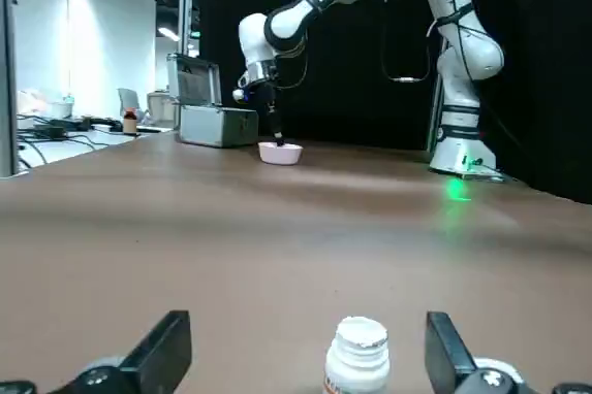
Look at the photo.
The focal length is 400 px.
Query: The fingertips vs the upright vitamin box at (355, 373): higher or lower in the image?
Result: higher
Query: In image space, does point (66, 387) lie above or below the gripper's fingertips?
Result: below
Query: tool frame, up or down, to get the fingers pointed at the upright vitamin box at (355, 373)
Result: down
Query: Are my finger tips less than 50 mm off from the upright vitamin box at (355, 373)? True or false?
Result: false
